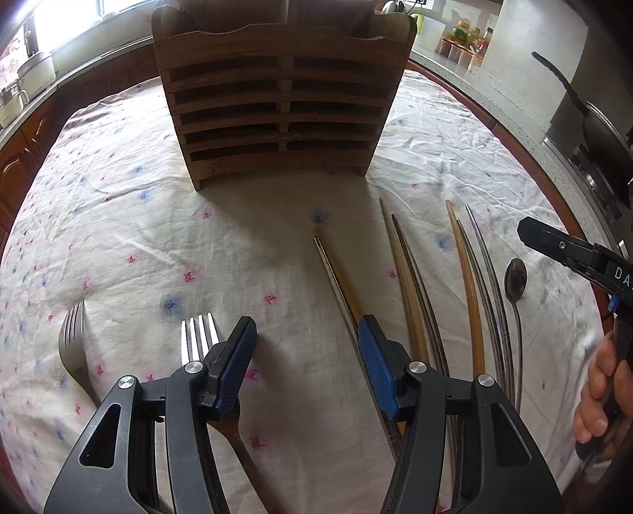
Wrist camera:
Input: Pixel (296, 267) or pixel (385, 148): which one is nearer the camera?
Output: pixel (296, 267)
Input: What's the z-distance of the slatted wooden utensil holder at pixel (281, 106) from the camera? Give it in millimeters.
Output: about 127 millimeters
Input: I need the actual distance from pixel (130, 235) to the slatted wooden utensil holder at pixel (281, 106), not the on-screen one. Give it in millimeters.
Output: about 134 millimeters
